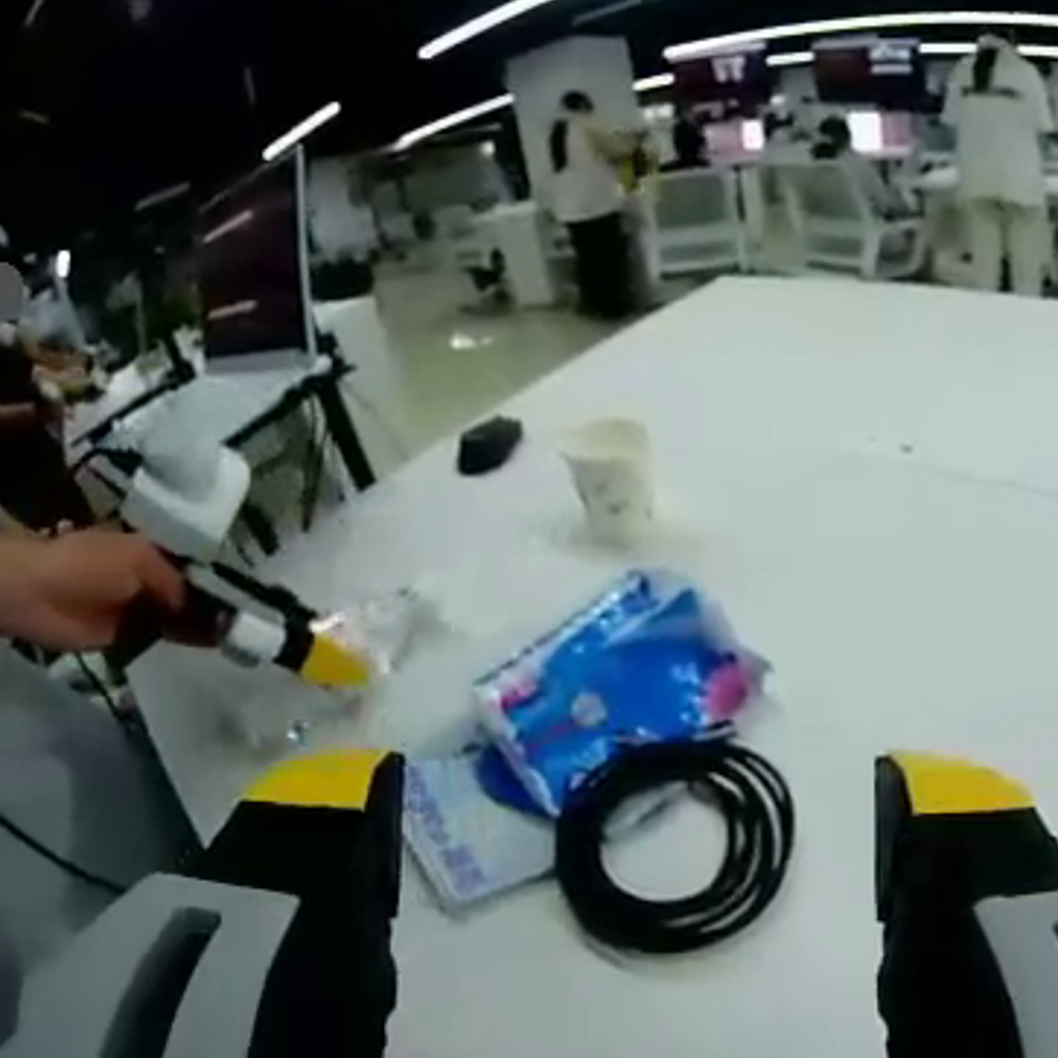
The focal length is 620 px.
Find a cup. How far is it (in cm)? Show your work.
Pixel: (616, 499)
Opposite edges: (603, 420), (613, 542)
Size in pixels = √((613 − 603)² + (542 − 420)²) = 122 px
Physical size ≈ 9.9 cm
Distance = focal length × physical size ÷ size in pixels = 620 × 9.9 ÷ 122 = 50.3 cm
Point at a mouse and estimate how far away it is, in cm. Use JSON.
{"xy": [494, 438], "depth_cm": 64.4}
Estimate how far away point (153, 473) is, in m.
0.267
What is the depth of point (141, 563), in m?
0.254
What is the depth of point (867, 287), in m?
1.023
